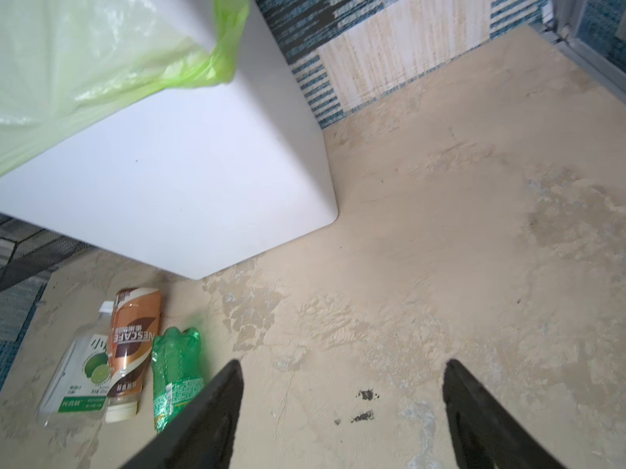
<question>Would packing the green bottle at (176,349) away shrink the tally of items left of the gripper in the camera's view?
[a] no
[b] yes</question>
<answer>[b] yes</answer>
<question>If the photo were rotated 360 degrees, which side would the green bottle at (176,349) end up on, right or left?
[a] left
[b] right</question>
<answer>[a] left</answer>
